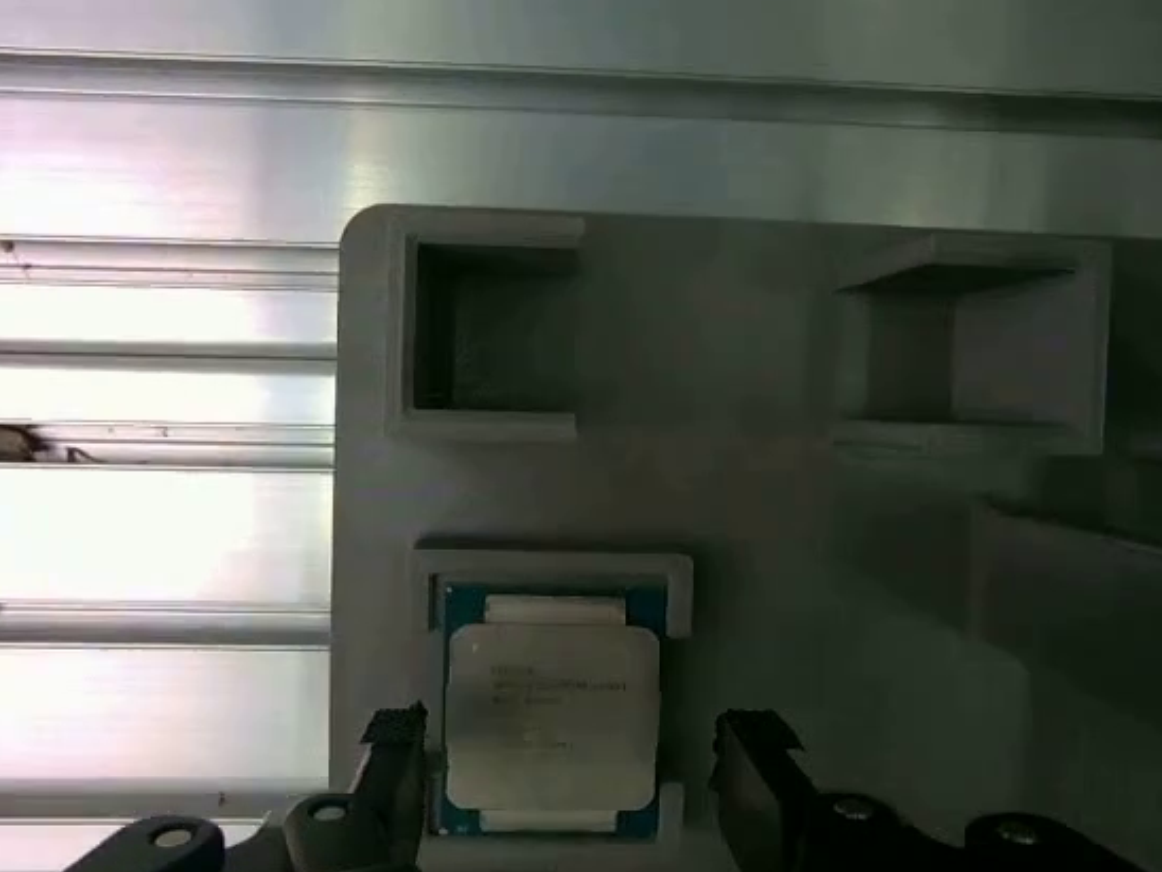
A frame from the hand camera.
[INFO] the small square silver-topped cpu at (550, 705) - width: 4.3 centimeters
